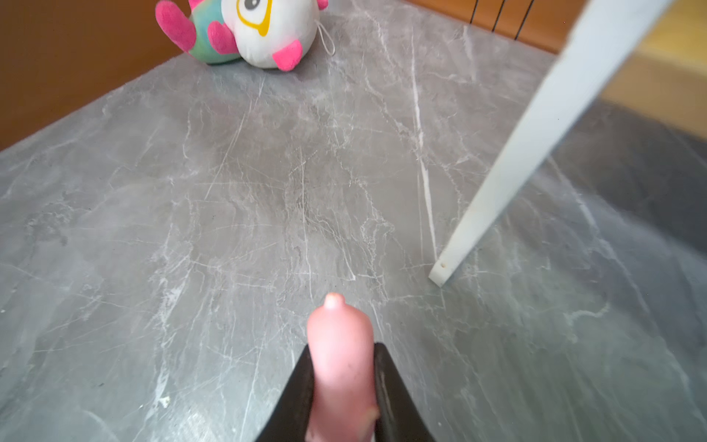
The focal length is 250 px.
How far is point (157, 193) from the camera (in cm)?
25.9
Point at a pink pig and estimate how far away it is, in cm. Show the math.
Location: (344, 413)
Edge pixels: (313, 367), (373, 368)
Size in pixels = sqrt((373 - 313)^2 + (368 - 367)^2) = 60 px
Physical size ≈ 1.9 cm
Depth = focal length * physical size / size in pixels = 250 * 1.9 / 60 = 7.9 cm
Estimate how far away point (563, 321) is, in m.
0.17
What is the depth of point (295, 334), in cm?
18.3
